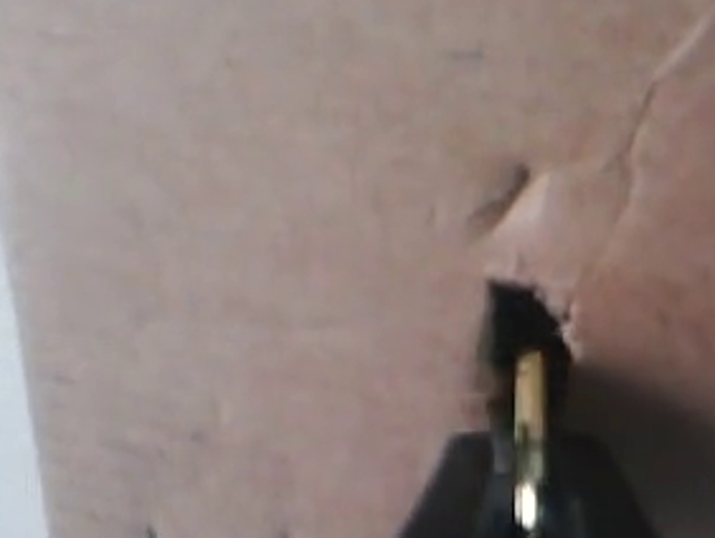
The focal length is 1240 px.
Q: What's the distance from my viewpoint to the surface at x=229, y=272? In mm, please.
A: Approximately 140 mm.
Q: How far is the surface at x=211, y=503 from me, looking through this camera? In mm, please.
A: Estimated at 156 mm.
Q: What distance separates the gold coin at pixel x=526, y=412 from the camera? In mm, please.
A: That's 120 mm.
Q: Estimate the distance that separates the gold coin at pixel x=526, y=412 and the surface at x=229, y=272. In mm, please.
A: Looks like 39 mm.
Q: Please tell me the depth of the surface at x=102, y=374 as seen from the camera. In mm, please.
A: That's 156 mm.
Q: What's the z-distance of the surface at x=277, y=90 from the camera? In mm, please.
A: I'd estimate 127 mm.
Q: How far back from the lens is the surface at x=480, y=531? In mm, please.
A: Around 96 mm.
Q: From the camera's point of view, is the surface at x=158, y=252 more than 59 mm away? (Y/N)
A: Y.
